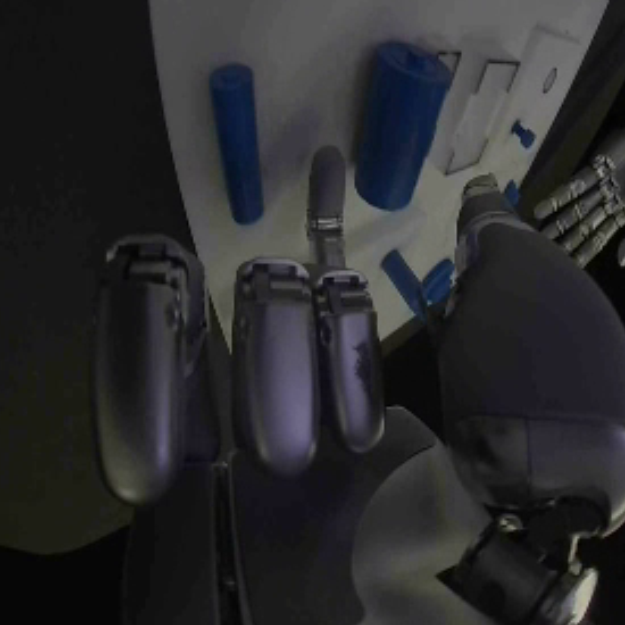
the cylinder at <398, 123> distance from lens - 11 cm.
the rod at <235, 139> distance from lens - 10 cm.
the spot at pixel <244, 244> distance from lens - 15 cm.
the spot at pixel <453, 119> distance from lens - 14 cm.
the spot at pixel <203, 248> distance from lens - 14 cm.
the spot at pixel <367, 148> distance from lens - 13 cm.
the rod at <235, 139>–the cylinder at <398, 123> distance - 6 cm.
